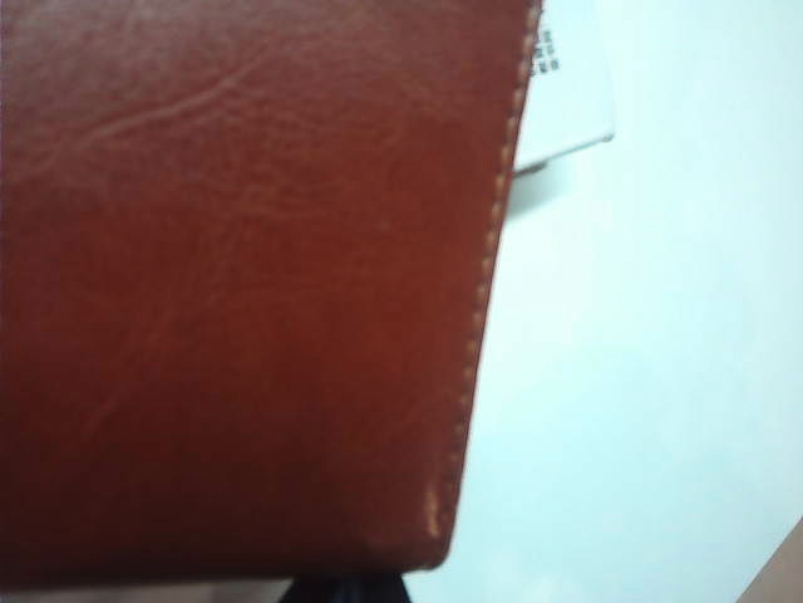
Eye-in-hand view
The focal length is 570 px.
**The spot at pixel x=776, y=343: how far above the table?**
About 0 cm.

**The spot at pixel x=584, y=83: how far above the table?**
About 2 cm.

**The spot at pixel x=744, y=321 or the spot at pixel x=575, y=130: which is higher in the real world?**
The spot at pixel x=575, y=130.

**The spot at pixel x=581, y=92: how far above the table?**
About 2 cm.

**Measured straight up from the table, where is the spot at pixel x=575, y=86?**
About 2 cm.

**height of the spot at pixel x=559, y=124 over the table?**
About 2 cm.

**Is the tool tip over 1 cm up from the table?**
Yes.

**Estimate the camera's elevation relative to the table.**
About 11 cm.

